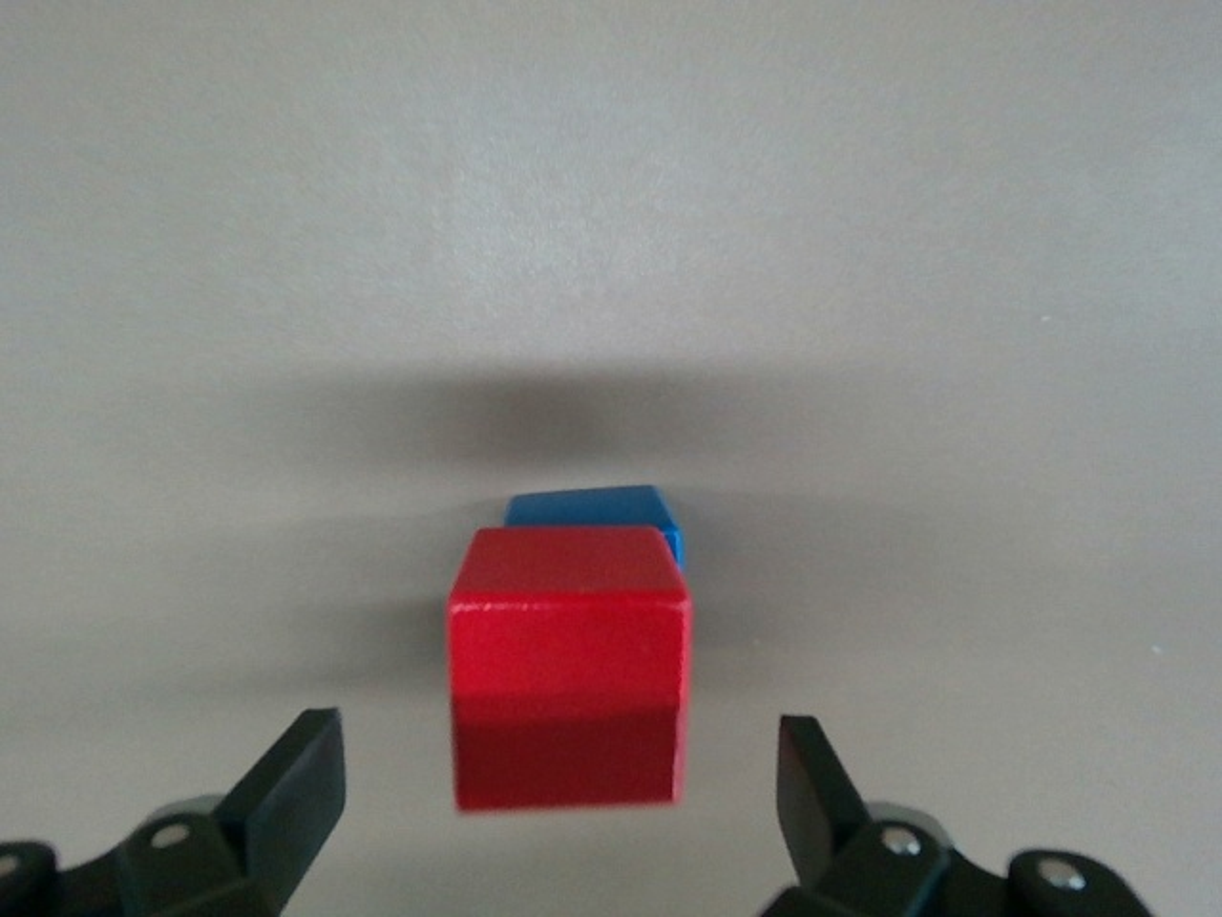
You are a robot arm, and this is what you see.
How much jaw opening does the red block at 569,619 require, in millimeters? Roughly 48 mm.
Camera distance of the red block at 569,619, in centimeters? It's roughly 14.9 cm from the lens.
